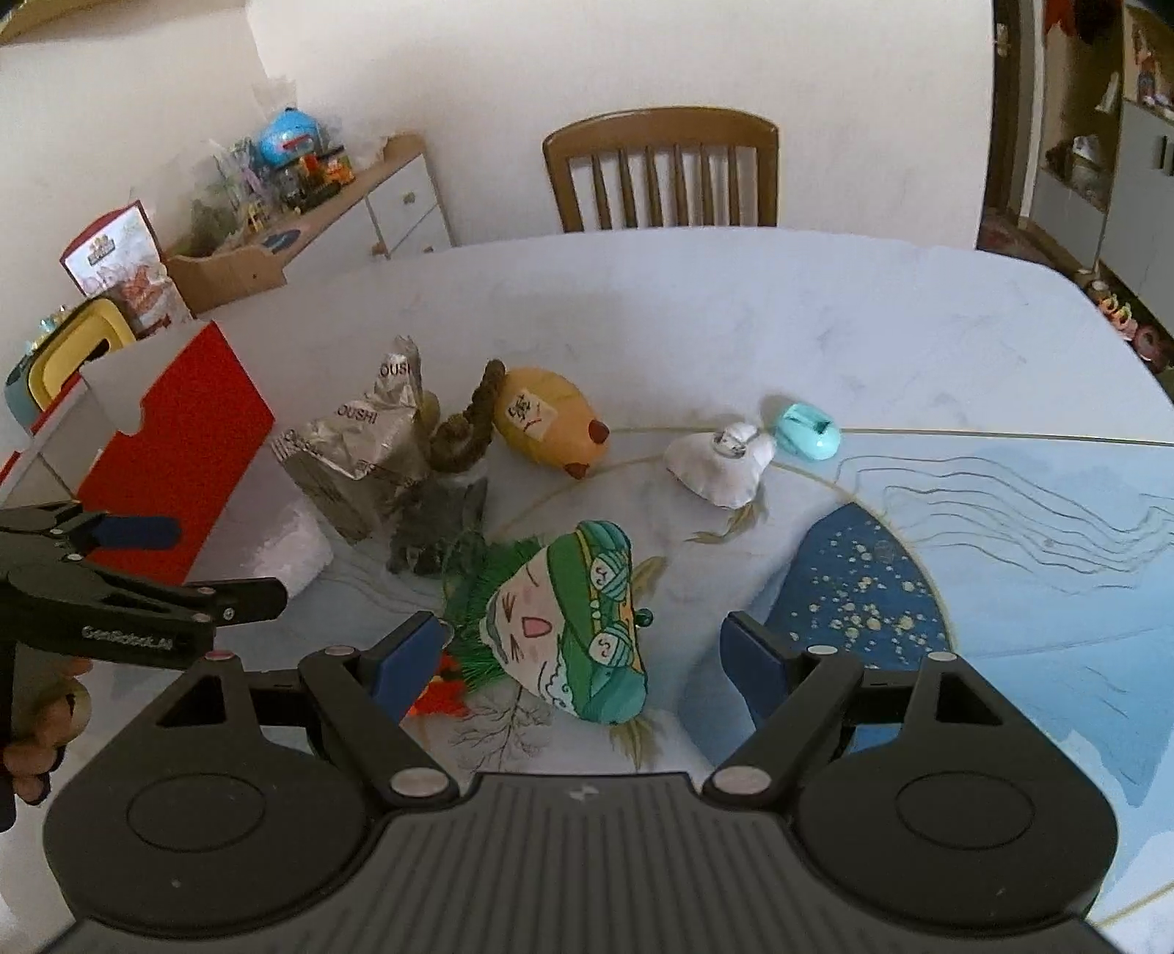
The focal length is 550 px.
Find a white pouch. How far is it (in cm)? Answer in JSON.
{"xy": [723, 467], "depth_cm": 26.0}
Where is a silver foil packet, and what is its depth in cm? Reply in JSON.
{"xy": [360, 448], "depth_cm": 25.4}
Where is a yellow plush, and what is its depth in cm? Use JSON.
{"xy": [547, 426], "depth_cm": 27.9}
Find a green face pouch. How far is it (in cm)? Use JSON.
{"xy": [580, 632], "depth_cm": 19.9}
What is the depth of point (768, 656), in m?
0.101
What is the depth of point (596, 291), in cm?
44.0
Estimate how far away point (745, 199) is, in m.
0.951
